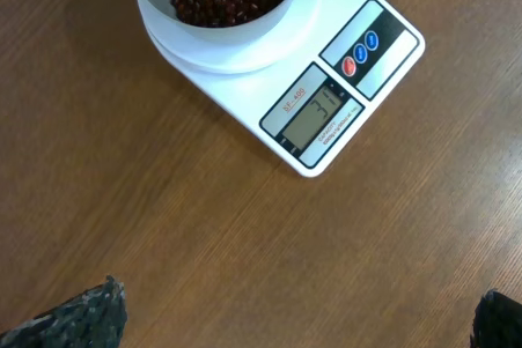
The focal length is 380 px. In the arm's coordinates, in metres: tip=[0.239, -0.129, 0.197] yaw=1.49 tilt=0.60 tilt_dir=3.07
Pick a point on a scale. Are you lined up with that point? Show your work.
Scale: at (301, 82)
Where the gripper would land, going straight down: (307, 255)
Error right in the image: about -0.005 m
Error up in the image: about 0.135 m
Image right, in the arm's axes = (cos(yaw), sin(yaw)) = (cos(1.49), sin(1.49)) = (0.081, 0.997)
Image up, in the arm's axes = (-sin(yaw), cos(yaw)) = (-0.997, 0.081)
Move = error right * image right + error up * image up = -0.005 * (0.081, 0.997) + 0.135 * (-0.997, 0.081) = (-0.135, 0.006) m
New position = tip + move = (0.239, -0.129) + (-0.135, 0.006) = (0.104, -0.123) m
Distance to move = sqrt((-0.135)^2 + 0.006^2) = 0.135 m
Lined up (within 0.02 m)? 0.135 >= 0.02, so no
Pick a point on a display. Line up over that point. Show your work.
Display: at (317, 112)
Where the gripper would land, going straight down: (307, 255)
Error right in the image: about 0.007 m
Error up in the image: about 0.112 m
Image right, in the arm's axes = (cos(yaw), sin(yaw)) = (cos(1.49), sin(1.49)) = (0.081, 0.997)
Image up, in the arm's axes = (-sin(yaw), cos(yaw)) = (-0.997, 0.081)
Move = error right * image right + error up * image up = 0.007 * (0.081, 0.997) + 0.112 * (-0.997, 0.081) = (-0.111, 0.016) m
New position = tip + move = (0.239, -0.129) + (-0.111, 0.016) = (0.128, -0.113) m
Distance to move = sqrt((-0.111)^2 + 0.016^2) = 0.112 m
Lined up before the move (within 0.02 m)? 0.112 >= 0.02, so no
